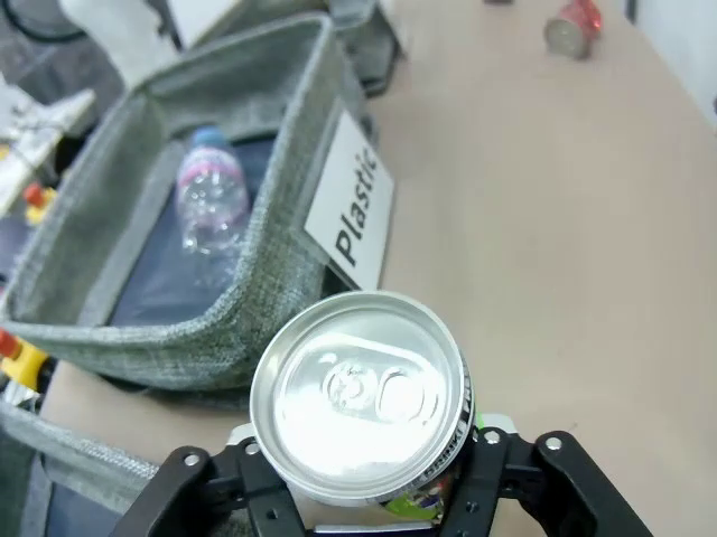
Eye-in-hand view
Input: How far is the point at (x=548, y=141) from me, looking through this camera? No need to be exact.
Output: around 31cm
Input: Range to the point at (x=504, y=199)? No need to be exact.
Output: around 28cm
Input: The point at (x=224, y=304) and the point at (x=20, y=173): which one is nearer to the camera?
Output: the point at (x=224, y=304)
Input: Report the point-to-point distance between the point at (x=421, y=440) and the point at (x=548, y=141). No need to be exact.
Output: around 31cm
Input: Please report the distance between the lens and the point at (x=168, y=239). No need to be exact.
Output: around 33cm
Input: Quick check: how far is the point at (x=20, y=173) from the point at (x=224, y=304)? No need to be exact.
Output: around 89cm
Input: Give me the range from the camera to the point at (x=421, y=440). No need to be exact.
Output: around 8cm
